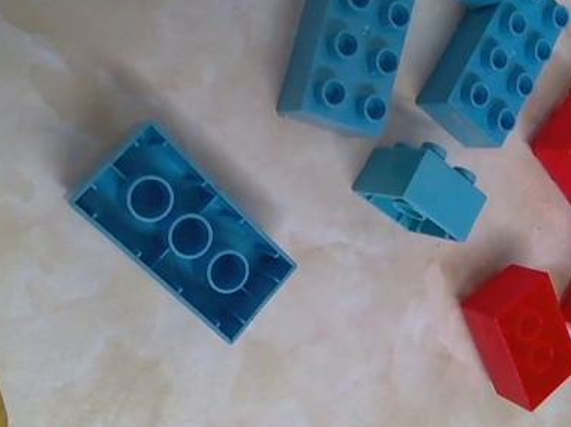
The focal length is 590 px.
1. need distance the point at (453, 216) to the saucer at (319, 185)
There isn't a saucer in this view.
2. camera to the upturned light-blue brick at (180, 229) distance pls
Roughly 0.174 m from the viewpoint.
